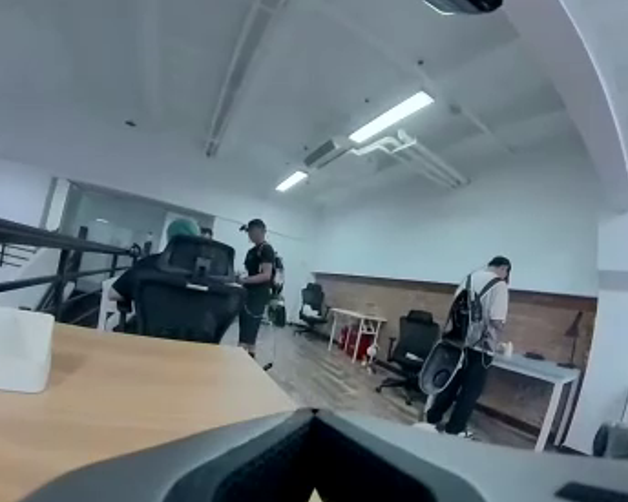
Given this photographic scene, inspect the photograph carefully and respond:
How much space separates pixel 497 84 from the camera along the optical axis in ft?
6.945

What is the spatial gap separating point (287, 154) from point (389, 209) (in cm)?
186.4

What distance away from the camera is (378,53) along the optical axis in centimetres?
224.1

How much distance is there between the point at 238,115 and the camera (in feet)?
11.586

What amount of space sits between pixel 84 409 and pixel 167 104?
13.731 feet

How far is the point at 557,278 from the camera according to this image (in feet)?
7.062

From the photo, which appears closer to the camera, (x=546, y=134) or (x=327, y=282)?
(x=546, y=134)

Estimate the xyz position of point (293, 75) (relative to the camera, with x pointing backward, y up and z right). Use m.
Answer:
(-2.713, 1.886, -0.214)

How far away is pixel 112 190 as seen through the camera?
4229mm

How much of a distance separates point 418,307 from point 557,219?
78.77 inches

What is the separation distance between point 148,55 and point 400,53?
8.848 ft

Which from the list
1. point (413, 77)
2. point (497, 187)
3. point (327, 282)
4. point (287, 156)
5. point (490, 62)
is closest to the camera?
point (490, 62)

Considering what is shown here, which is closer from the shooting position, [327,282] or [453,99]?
[453,99]

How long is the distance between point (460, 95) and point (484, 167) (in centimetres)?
105.3

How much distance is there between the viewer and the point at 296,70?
2.631 m

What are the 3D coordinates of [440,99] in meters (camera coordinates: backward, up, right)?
(-2.490, 1.544, 1.270)

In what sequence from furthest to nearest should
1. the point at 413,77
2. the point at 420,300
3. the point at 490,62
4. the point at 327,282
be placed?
the point at 327,282, the point at 420,300, the point at 413,77, the point at 490,62

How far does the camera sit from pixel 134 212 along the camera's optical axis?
4.732 m

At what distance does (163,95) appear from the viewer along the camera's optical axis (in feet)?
10.595

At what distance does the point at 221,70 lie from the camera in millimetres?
2760

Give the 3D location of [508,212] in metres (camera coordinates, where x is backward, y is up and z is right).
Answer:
(-2.747, 0.466, 2.183)

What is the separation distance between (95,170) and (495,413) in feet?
22.418

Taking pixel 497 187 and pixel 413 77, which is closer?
pixel 413 77
